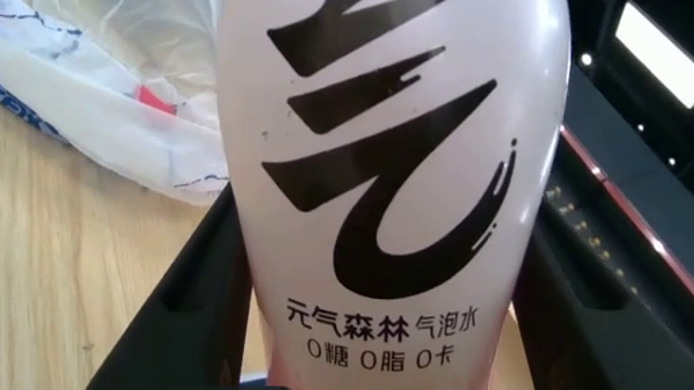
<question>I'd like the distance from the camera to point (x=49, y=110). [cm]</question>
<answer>21.6</answer>
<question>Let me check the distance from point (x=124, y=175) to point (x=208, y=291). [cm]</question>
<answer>20.1</answer>
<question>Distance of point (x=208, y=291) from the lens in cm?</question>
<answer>8.2</answer>
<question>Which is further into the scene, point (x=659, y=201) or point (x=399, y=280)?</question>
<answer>point (x=659, y=201)</answer>
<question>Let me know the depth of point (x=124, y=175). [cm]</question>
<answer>25.3</answer>
